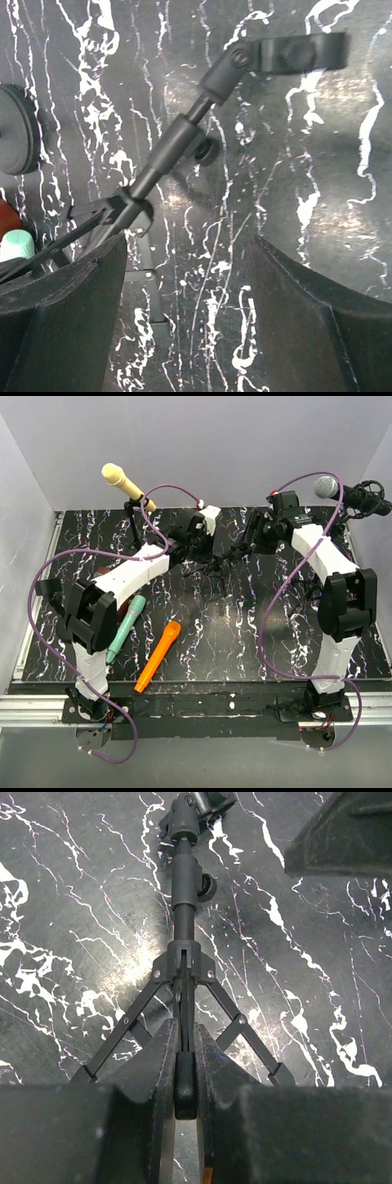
Measured from the fingertips, the bare clip at (305, 52) is 13.9 cm away.
